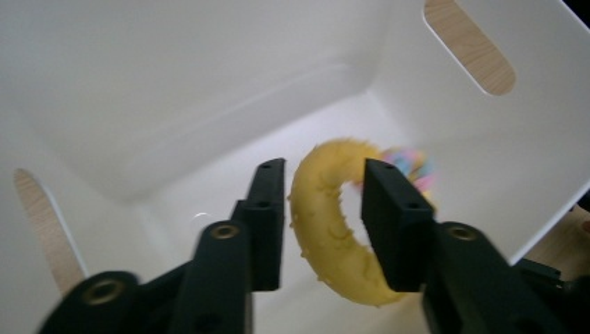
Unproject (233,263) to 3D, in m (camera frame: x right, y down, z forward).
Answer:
(-0.013, 0.019, 0.061)

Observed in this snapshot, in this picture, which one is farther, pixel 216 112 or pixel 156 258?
pixel 216 112

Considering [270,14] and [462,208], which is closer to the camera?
[270,14]

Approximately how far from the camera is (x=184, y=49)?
178 mm

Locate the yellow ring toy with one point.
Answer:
(327, 230)

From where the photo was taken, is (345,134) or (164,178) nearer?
(164,178)

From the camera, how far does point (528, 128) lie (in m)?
0.188

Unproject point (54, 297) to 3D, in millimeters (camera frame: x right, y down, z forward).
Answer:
(-83, 45, 104)

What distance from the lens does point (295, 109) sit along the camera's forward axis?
26.7cm

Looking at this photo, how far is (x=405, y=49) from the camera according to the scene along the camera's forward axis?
0.242 m

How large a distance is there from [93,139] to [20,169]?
0.209 feet

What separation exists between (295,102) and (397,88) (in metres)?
0.091

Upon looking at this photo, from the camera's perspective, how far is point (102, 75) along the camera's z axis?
15.9 cm

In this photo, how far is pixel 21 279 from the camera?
0.309ft

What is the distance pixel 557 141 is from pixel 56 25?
26.0cm

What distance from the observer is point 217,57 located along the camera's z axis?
0.657 ft

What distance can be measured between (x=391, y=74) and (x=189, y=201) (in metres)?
0.200

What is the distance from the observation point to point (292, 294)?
22.7cm
